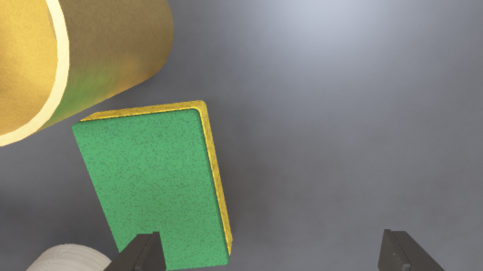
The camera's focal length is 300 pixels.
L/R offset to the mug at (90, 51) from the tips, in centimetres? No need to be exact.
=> Left by 6 cm
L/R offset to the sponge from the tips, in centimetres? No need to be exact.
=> Left by 7 cm
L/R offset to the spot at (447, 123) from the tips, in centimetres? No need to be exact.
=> Right by 12 cm
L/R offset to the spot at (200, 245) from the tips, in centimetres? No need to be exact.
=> Left by 5 cm
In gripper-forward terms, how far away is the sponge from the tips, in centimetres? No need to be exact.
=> 8 cm
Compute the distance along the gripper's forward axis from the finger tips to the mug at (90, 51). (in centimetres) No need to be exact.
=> 2 cm
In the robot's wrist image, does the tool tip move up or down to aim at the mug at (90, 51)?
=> Up
